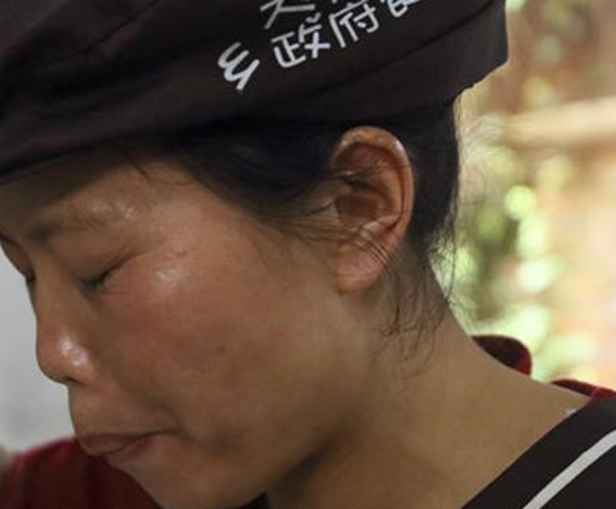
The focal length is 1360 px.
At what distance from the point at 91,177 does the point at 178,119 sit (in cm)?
6

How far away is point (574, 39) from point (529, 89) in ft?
0.54

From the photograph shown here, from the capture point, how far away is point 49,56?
549 mm

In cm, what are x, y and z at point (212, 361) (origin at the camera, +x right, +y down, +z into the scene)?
(-4, 5, 63)

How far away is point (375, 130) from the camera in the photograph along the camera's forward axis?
62 cm

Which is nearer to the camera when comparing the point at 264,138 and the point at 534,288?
the point at 264,138

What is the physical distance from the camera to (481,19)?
0.64 m

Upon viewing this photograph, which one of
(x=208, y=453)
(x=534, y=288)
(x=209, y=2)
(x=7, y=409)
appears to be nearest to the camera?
(x=209, y=2)

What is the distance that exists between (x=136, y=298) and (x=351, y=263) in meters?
0.11

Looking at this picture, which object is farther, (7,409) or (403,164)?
(7,409)

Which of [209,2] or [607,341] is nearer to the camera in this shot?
[209,2]

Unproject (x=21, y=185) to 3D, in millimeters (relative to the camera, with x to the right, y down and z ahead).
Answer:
(-130, -32, 610)

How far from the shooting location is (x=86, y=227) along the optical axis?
604 millimetres

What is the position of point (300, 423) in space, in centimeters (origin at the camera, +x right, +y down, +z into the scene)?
(0, 8, 67)

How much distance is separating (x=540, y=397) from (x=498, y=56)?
178 mm

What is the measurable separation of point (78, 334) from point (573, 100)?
69.7 inches

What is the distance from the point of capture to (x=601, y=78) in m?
2.31

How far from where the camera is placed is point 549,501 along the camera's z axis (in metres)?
0.66

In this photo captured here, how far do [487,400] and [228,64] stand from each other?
0.82ft

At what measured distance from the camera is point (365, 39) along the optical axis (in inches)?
23.1

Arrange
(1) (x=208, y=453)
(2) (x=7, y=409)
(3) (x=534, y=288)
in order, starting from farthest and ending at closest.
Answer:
(3) (x=534, y=288) > (2) (x=7, y=409) > (1) (x=208, y=453)

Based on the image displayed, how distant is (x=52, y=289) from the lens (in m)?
0.63

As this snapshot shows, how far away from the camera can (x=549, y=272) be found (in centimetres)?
220
